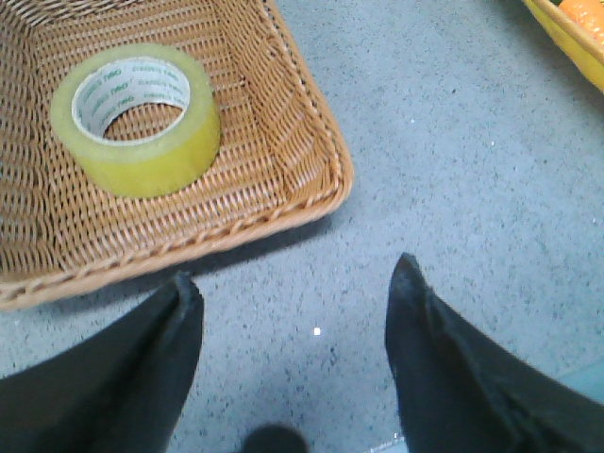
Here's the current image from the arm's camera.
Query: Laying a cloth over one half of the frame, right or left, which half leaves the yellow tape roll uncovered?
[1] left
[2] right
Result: [2]
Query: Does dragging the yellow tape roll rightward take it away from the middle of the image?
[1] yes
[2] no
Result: [2]
